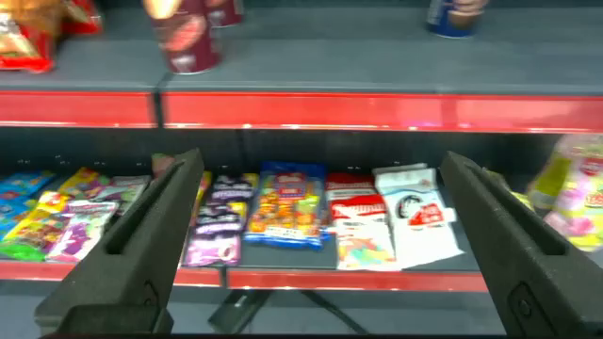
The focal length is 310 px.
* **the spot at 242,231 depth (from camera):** 690mm
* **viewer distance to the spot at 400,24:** 492mm
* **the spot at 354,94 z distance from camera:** 339mm
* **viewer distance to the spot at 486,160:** 806mm
